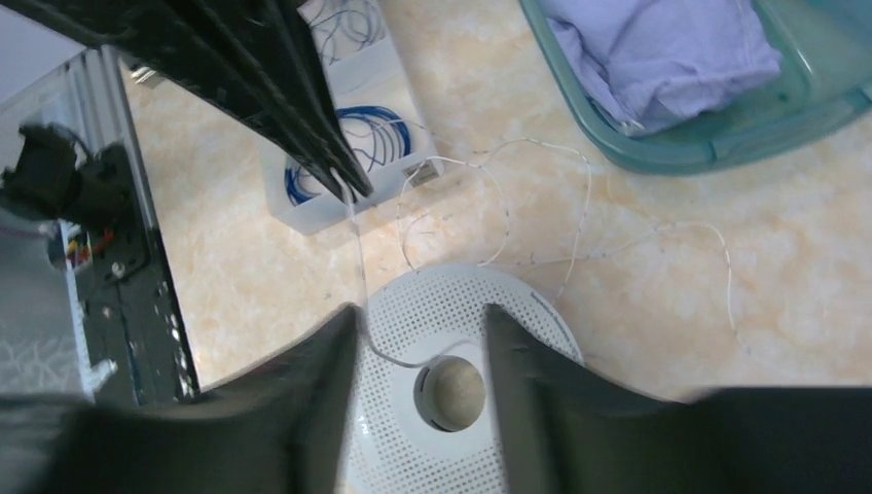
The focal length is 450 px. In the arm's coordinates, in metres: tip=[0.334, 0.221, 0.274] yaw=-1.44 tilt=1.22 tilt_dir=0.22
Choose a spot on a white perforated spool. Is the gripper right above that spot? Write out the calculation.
White perforated spool: at (407, 457)
Spot straight below the gripper: (502, 370)
Error right in the picture: about -0.066 m
Error up in the picture: about -0.064 m
Picture right, in the arm's axes = (cos(yaw), sin(yaw)) = (cos(-1.44), sin(-1.44)) = (0.130, -0.991)
Picture up, in the arm's axes = (-sin(yaw), cos(yaw)) = (0.991, 0.130)
Move = error right * picture right + error up * picture up = -0.066 * (0.130, -0.991) + (-0.064) * (0.991, 0.130) = (-0.072, 0.057) m
Target = tip + move = (0.334, 0.221) + (-0.072, 0.057) = (0.262, 0.278) m
Length of the move = sqrt((-0.072)^2 + 0.057^2) = 0.092 m
Lined up (within 0.02 m)? 0.092 >= 0.02, so no
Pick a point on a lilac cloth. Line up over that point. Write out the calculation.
Lilac cloth: at (664, 56)
Spot straight below the gripper: (502, 370)
Error right in the picture: about 0.154 m
Error up in the picture: about 0.242 m
Picture right, in the arm's axes = (cos(yaw), sin(yaw)) = (cos(-1.44), sin(-1.44)) = (0.130, -0.991)
Picture up, in the arm's axes = (-sin(yaw), cos(yaw)) = (0.991, 0.130)
Move = error right * picture right + error up * picture up = 0.154 * (0.130, -0.991) + 0.242 * (0.991, 0.130) = (0.260, -0.121) m
Target = tip + move = (0.334, 0.221) + (0.260, -0.121) = (0.594, 0.100) m
Length of the move = sqrt(0.260^2 + (-0.121)^2) = 0.287 m
Lined up already (within 0.02 m)? 0.287 >= 0.02, so no
